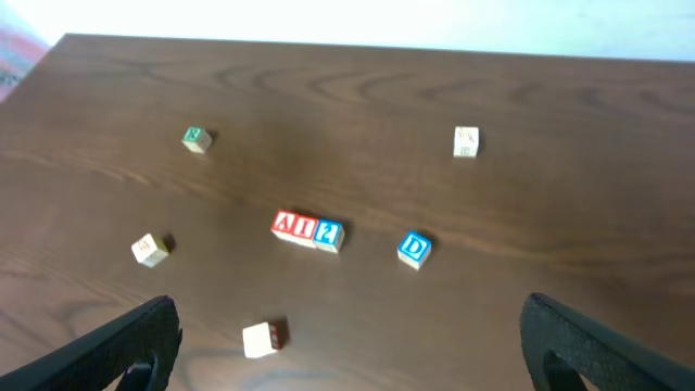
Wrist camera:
Prompt: left or right of the jaws: the white cube seen at (x=467, y=135)
Tell me briefly.
Response: right

Prompt: Along the gripper's pointing direction, would the white cube seen at (x=467, y=135) lie beyond a 200mm advance? Write 1 for yes and 0 for no.
Response: 1

